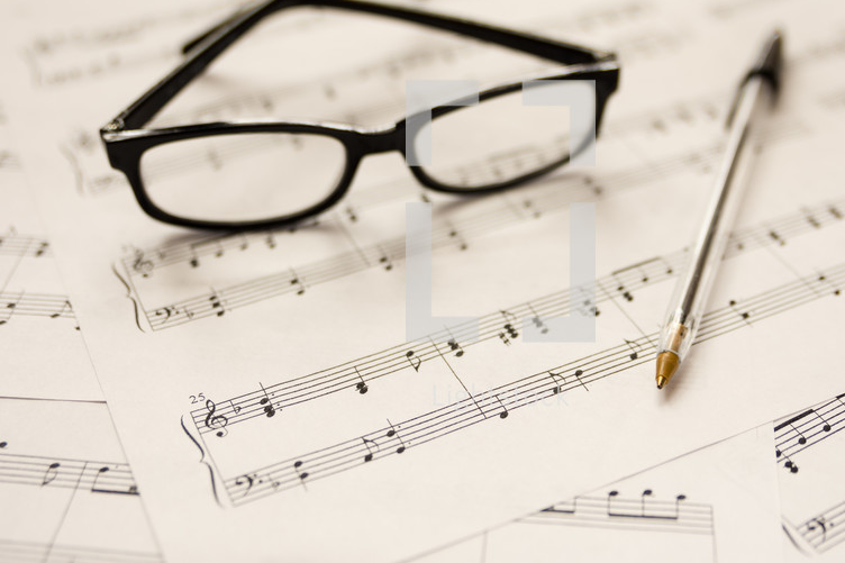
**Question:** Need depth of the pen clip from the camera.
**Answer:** 0.315m

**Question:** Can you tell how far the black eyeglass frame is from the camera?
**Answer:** 0.268m

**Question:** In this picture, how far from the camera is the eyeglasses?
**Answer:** 0.298m

